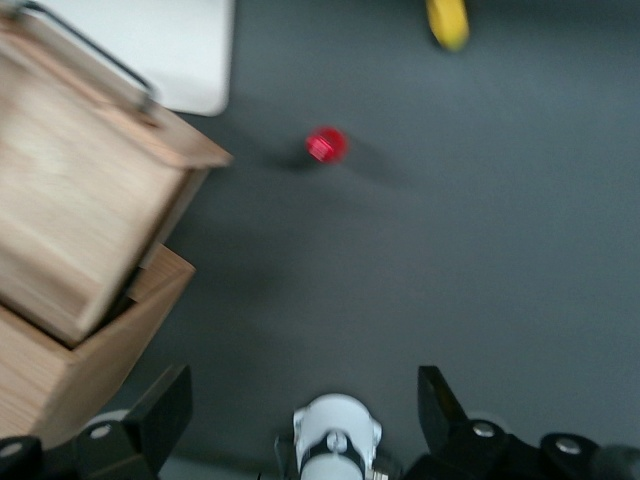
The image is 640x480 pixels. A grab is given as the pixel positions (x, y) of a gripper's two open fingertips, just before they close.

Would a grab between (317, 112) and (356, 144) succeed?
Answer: No

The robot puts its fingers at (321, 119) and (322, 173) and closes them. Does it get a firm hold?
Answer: Yes

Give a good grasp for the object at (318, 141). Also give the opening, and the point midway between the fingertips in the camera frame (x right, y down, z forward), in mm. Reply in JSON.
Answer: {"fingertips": [[305, 128], [343, 160]], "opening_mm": 67, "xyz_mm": [0, -130, 522]}

